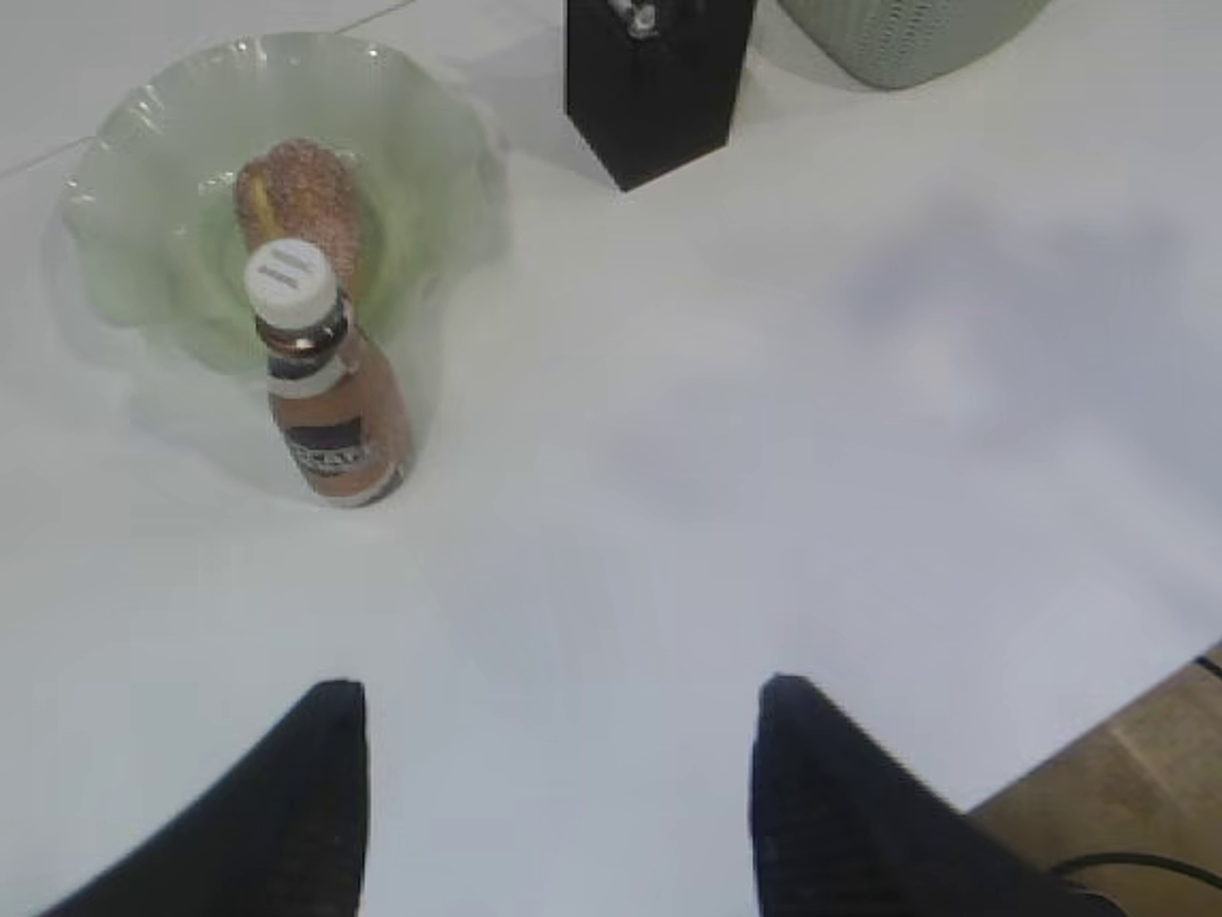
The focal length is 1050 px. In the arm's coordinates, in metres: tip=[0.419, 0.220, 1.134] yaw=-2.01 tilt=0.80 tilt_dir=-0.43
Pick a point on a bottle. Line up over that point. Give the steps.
Bottle: at (338, 410)
Where the gripper would land: (552, 907)
Error right in the image ≈ -0.093 m
Error up in the image ≈ 0.189 m
Image right, in the arm's axes = (cos(yaw), sin(yaw)) = (cos(-2.01), sin(-2.01)) = (-0.425, -0.905)
Image up, in the arm's axes = (-sin(yaw), cos(yaw)) = (0.905, -0.425)
Move = error right * image right + error up * image up = -0.093 * (-0.425, -0.905) + 0.189 * (0.905, -0.425) = (0.211, 0.004) m
Target = tip + move = (0.419, 0.220) + (0.211, 0.004) = (0.630, 0.224) m
Distance to move = sqrt(0.211^2 + 0.004^2) = 0.211 m
Lined up before the move (within 0.02 m)? 0.211 >= 0.02, so no
